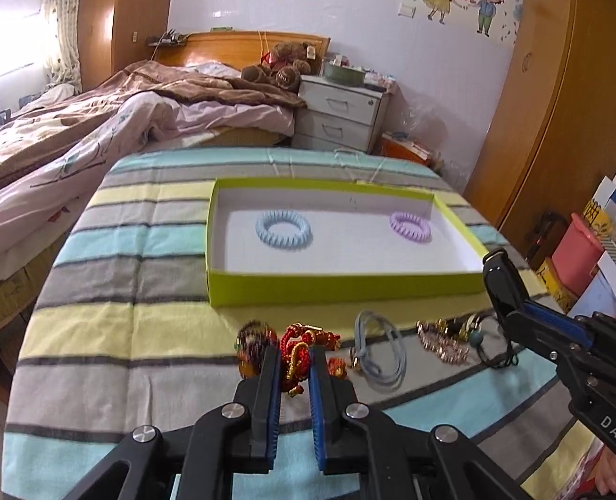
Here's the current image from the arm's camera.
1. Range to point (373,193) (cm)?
As far as I can tell, point (373,193) is 34.8 centimeters from the camera.
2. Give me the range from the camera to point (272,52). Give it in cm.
Relative to the camera, point (272,52) sits at a depth of 133.6 centimeters.
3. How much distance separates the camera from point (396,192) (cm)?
The distance between the lens and point (396,192) is 35.3 centimeters.
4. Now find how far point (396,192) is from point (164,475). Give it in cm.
The straight-line distance between point (164,475) and point (396,192) is 36.2 centimeters.
